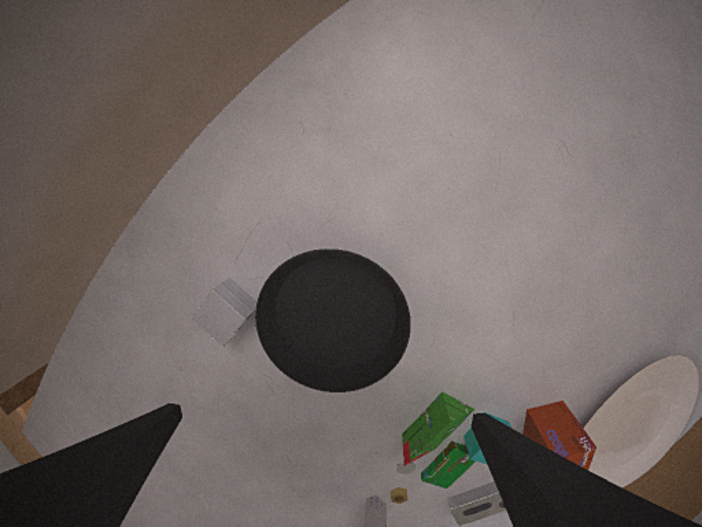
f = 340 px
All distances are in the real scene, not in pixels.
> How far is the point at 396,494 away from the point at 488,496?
~10.9 centimeters
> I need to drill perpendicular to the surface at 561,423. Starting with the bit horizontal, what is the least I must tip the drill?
~0°
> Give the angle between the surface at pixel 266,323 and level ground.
~68°
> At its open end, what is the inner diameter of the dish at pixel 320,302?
~12.0 centimeters
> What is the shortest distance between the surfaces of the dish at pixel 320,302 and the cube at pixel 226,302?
~0.6 centimeters
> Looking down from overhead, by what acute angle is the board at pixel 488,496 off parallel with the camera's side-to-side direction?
~25°
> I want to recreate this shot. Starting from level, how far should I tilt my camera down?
~76°
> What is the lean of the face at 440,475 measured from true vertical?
~89°
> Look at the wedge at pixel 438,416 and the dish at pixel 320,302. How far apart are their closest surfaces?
~6.6 centimeters
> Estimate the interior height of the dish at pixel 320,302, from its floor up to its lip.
~2.3 centimeters
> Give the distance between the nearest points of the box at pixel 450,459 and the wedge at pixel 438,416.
~0.7 centimeters
